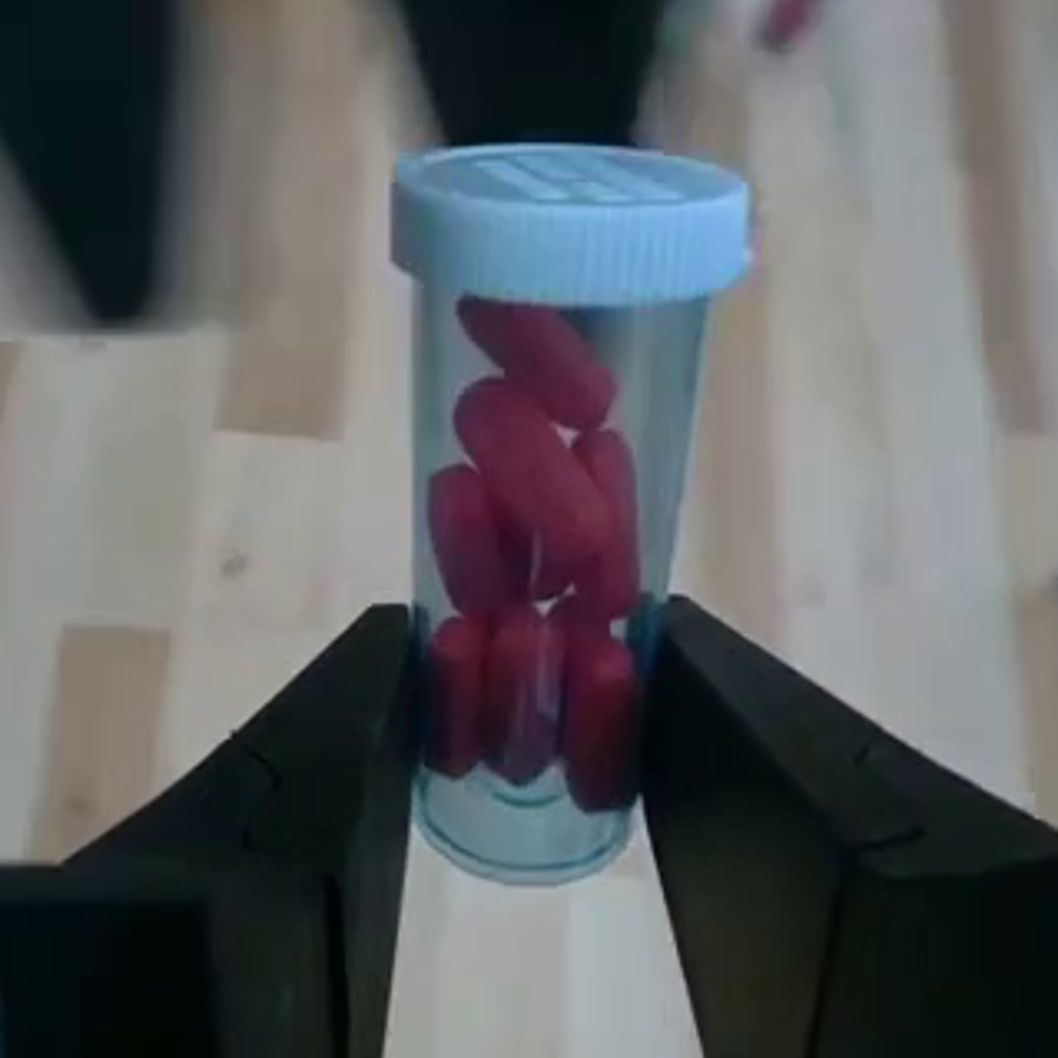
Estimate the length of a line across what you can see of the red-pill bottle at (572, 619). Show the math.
True size ≈ 6.4 cm
Opposite edges: (572, 147), (572, 877)
Apparent size = 877 - 147 = 730 px
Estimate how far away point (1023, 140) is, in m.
0.486
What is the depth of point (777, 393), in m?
0.429
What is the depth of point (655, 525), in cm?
9.4
